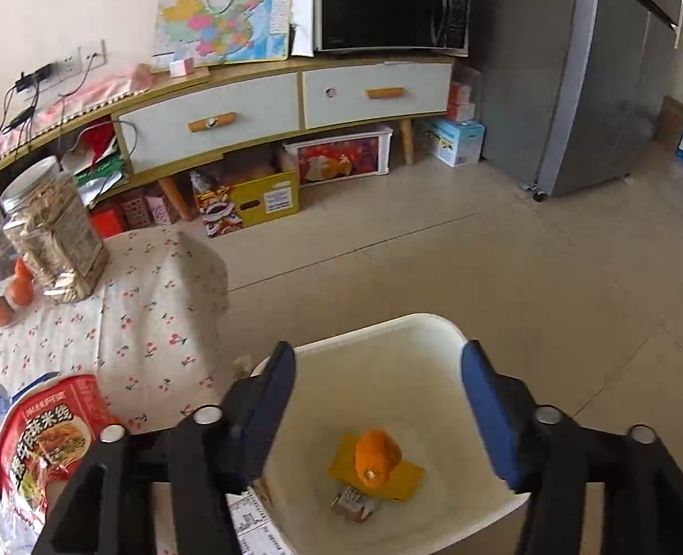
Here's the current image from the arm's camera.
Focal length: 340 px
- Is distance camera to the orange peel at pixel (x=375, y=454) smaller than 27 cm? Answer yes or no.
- no
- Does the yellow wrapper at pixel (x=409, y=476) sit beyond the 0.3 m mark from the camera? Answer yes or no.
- yes
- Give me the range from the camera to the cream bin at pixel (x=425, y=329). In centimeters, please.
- Looks like 36.0 cm.
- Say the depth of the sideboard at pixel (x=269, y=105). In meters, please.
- 0.798 m.
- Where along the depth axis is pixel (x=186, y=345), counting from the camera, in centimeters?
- 28.9 cm or so.
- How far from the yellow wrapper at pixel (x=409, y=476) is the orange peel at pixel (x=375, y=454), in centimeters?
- My estimate is 7.5 cm.
